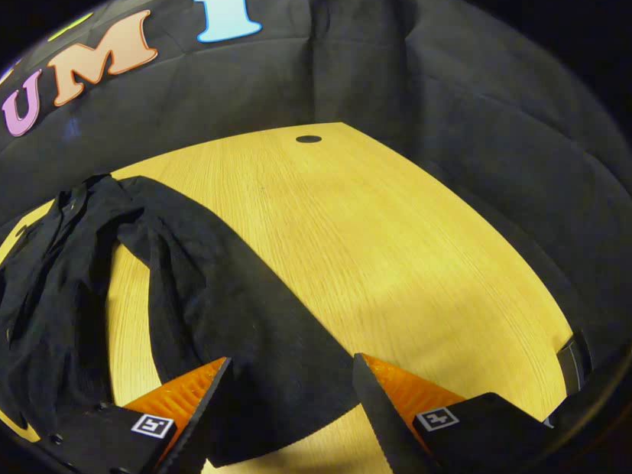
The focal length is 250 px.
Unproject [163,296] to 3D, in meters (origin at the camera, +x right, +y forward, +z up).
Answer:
(-0.117, 0.163, -0.048)

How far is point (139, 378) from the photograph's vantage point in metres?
0.116

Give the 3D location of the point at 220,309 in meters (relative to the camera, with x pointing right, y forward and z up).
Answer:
(-0.069, 0.166, -0.058)

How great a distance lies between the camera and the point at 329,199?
29.0 cm

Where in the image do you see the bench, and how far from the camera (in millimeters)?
(381, 237), 237 millimeters

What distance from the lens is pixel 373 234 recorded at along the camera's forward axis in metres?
0.240

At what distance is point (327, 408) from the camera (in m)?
0.115

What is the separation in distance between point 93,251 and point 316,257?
0.254 metres

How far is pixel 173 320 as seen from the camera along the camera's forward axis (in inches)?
5.89

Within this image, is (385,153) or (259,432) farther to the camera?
(385,153)

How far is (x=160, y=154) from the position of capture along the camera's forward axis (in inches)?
22.36

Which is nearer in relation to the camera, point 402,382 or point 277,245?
point 402,382

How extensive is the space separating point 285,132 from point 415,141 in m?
0.426

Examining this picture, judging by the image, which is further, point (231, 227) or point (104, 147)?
point (104, 147)

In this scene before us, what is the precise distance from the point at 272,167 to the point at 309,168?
56mm

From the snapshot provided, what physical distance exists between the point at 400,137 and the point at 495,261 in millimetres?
621

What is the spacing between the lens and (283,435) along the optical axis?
0.326 feet

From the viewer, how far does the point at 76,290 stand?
0.135 meters
